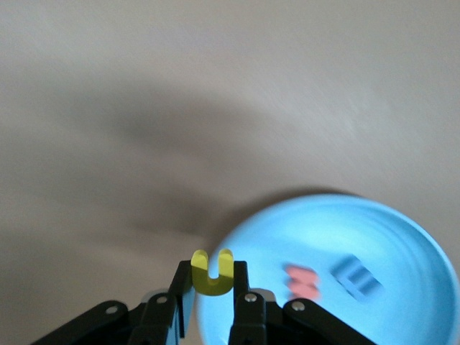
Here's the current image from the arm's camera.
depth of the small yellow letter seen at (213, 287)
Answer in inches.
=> 5.6 inches
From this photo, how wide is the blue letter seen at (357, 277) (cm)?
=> 2.3 centimeters
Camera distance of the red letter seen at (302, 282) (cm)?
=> 22.6 centimeters
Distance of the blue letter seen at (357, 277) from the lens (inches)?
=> 8.8 inches
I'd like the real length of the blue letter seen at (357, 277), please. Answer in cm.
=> 3.6 centimeters
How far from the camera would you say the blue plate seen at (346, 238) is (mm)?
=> 221 millimeters
